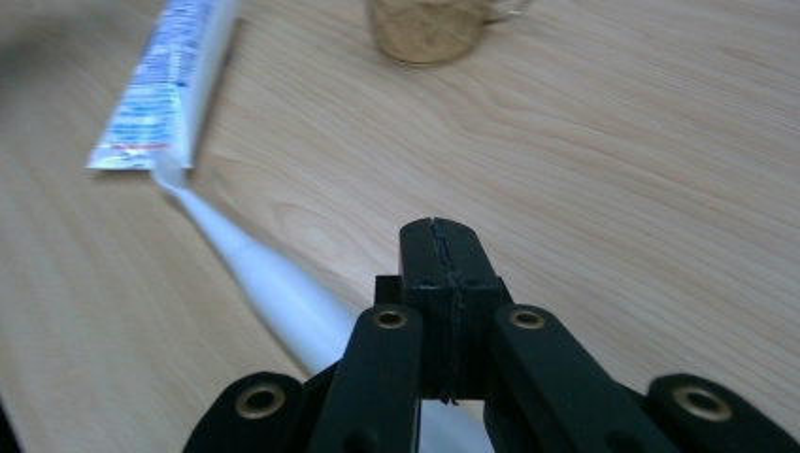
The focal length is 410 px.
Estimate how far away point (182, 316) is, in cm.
17.2
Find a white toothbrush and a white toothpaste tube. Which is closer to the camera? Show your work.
White toothbrush: pixel (304, 316), depth ≈ 16.2 cm
White toothpaste tube: pixel (153, 127), depth ≈ 21.9 cm
Depths: 16.2 < 21.9
Answer: white toothbrush
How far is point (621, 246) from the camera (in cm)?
16.7
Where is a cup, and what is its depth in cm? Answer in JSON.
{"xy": [425, 31], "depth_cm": 22.6}
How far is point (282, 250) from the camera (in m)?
0.185
